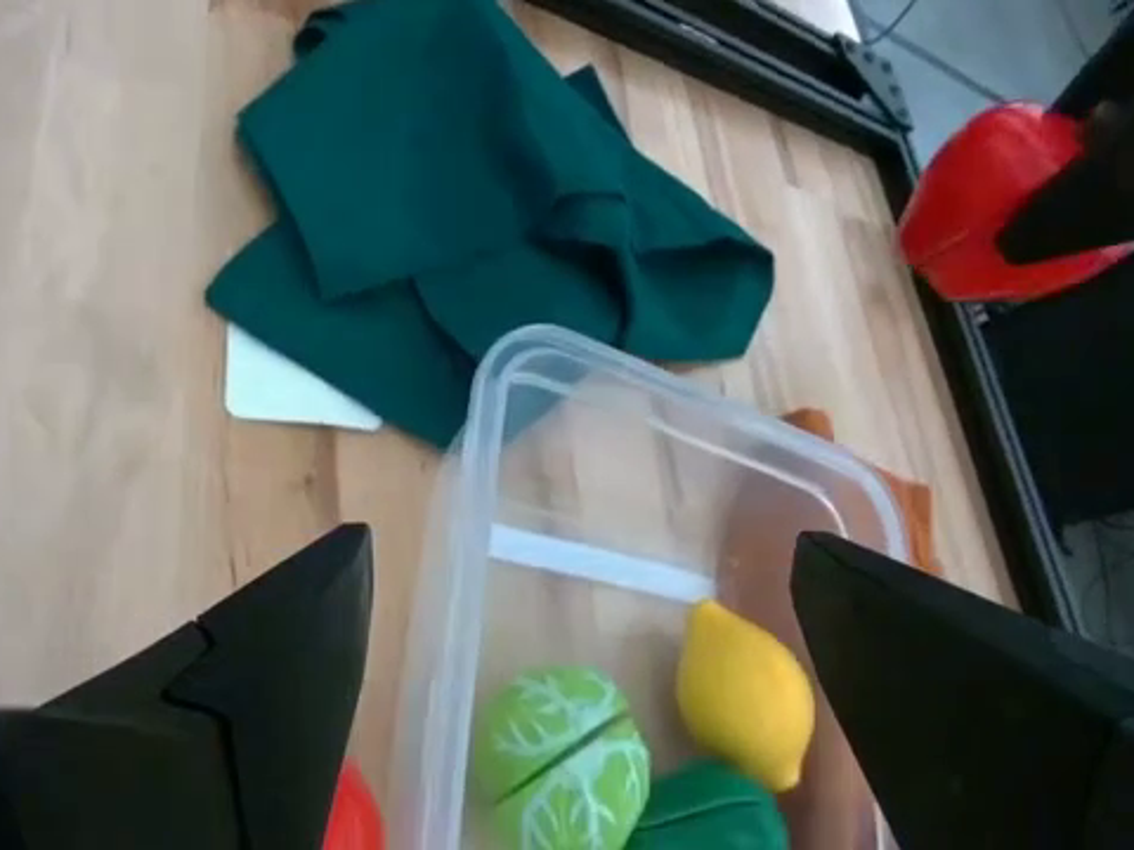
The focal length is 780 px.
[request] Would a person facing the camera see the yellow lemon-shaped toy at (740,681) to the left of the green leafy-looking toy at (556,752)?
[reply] yes
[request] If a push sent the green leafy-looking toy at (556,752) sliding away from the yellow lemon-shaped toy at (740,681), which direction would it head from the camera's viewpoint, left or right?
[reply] left
